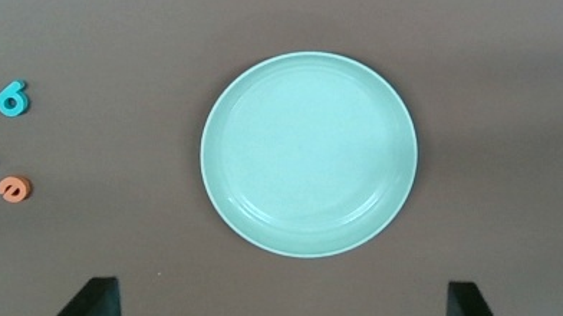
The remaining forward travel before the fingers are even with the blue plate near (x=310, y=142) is 0.362m.
